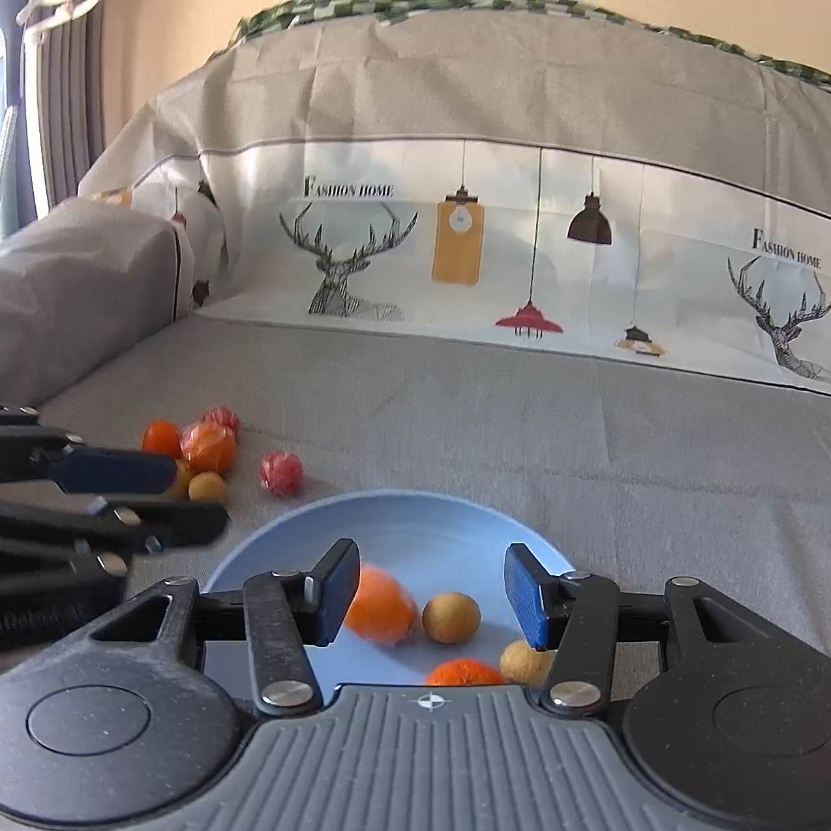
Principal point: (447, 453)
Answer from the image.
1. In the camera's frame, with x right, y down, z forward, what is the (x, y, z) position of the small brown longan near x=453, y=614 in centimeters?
(1.0, 8.4, 22.4)
